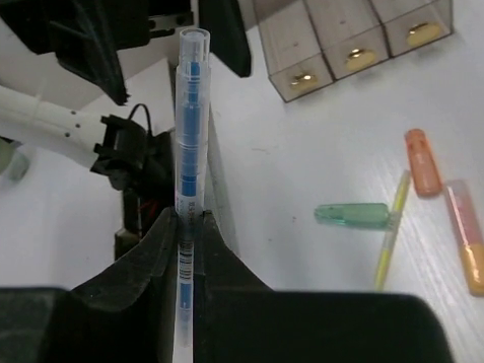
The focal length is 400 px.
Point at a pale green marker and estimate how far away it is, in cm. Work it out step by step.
Position in the image: (363, 215)
Edge pixels: (316, 215), (389, 215)
Size in pixels = 389 - 316 = 73 px
True size ≈ 8.2 cm
Depth = focal length · true size / size in pixels = 400 · 8.2 / 73 = 44.9 cm
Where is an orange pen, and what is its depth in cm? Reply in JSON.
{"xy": [426, 178], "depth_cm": 43.8}
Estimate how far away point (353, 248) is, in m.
0.457
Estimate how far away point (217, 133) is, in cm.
65.5
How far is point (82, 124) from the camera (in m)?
0.533
